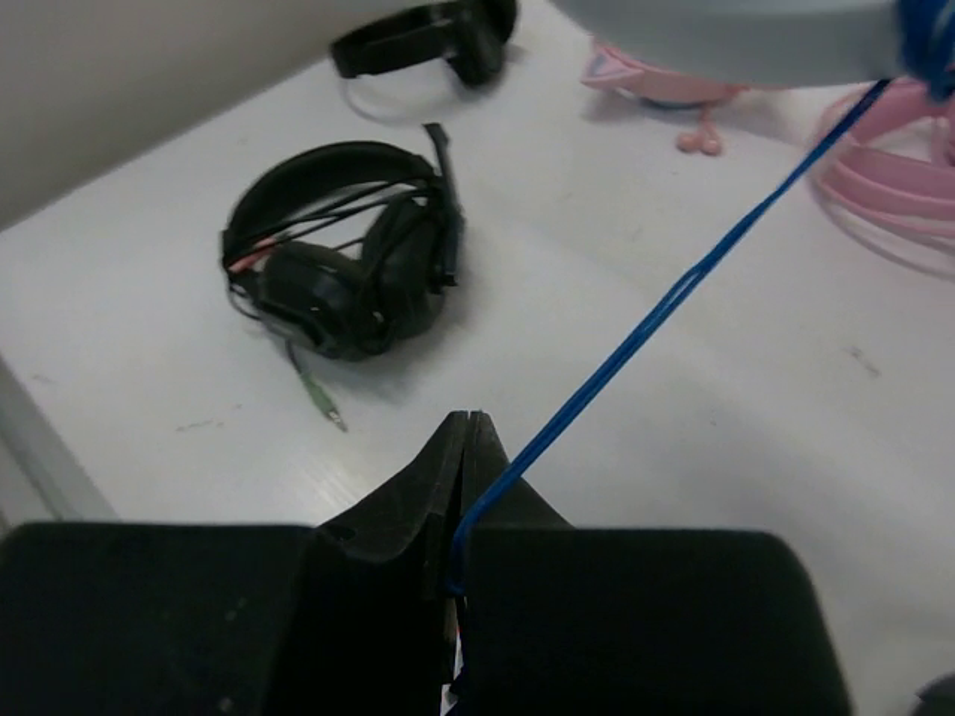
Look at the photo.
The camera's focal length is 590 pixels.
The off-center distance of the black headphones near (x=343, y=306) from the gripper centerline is 7.7 cm left.
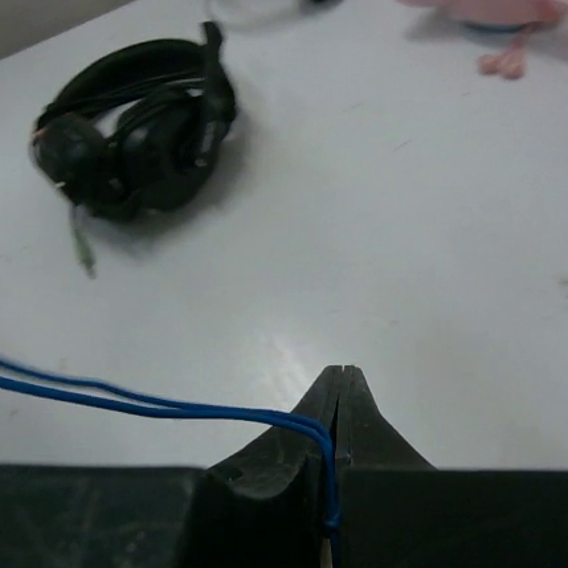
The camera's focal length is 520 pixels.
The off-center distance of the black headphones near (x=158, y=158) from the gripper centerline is 13.6 cm left.
